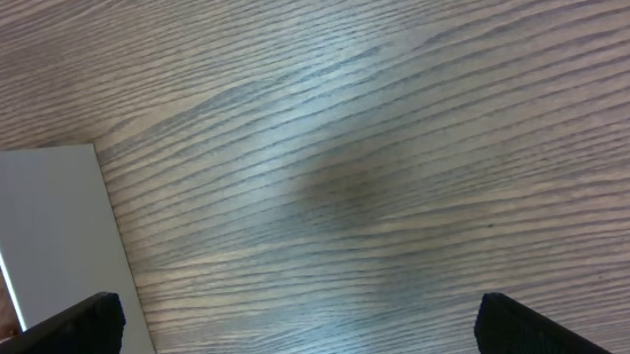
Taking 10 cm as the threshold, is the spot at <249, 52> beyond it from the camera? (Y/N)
Y

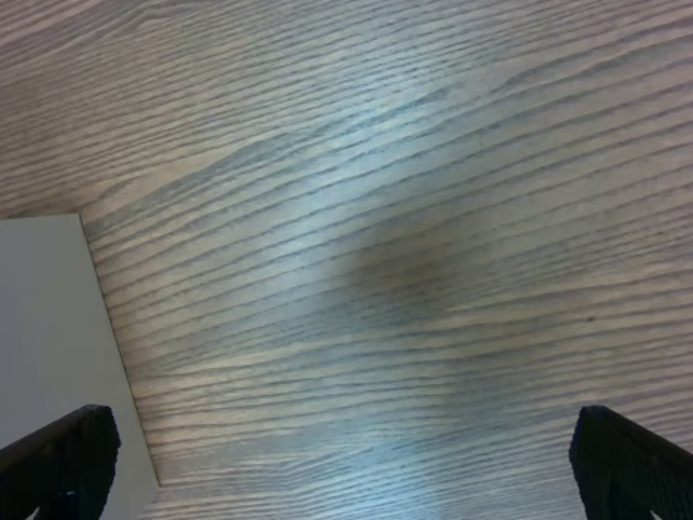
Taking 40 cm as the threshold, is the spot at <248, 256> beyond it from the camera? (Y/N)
N

